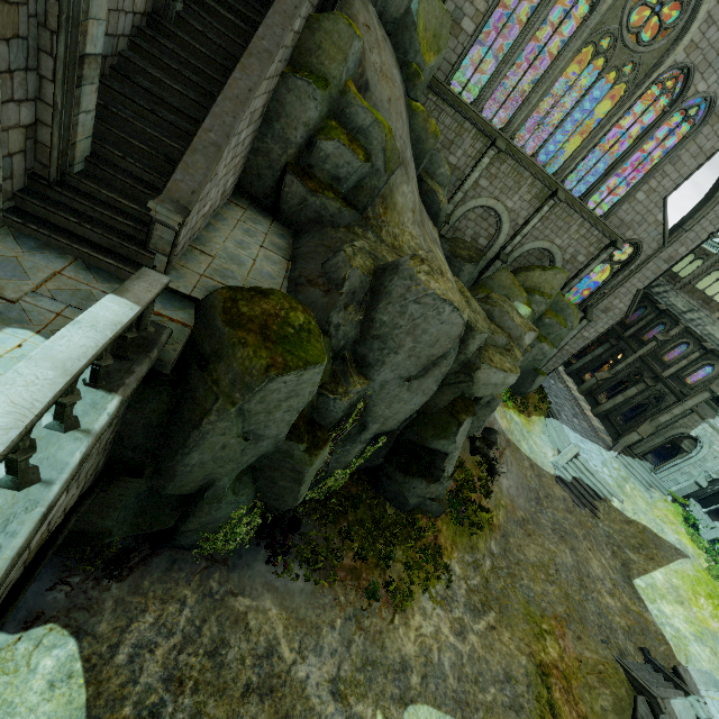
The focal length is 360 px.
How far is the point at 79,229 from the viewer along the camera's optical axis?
6207mm

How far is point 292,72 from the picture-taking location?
963cm

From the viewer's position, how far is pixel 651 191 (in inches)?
841

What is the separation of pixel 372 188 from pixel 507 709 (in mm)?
17331

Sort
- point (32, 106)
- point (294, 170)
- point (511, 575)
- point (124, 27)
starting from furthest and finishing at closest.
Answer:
point (511, 575) > point (294, 170) > point (124, 27) > point (32, 106)

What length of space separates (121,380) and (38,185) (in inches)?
165

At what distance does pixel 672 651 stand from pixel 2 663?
78.7 feet

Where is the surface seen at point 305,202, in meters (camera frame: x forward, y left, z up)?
(10.68, 1.62, 4.66)

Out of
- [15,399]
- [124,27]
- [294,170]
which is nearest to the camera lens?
[15,399]

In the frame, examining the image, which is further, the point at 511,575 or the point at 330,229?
the point at 511,575

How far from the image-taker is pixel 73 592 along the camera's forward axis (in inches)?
310

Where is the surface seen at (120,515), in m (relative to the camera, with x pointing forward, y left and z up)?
(7.06, 4.69, -3.06)

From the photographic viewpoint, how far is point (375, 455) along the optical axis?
12836 millimetres

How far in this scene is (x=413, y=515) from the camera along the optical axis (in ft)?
44.9

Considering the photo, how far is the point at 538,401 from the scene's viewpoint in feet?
85.1

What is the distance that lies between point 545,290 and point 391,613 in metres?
20.2

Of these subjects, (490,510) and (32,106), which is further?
(490,510)

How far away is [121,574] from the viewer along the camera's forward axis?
8.45m

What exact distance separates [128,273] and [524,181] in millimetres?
21517

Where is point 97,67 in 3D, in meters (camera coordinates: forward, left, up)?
(5.58, 4.07, 4.52)

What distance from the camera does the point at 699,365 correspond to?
84.8 feet

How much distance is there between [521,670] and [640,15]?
38127 mm

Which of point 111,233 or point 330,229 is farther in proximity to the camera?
point 330,229
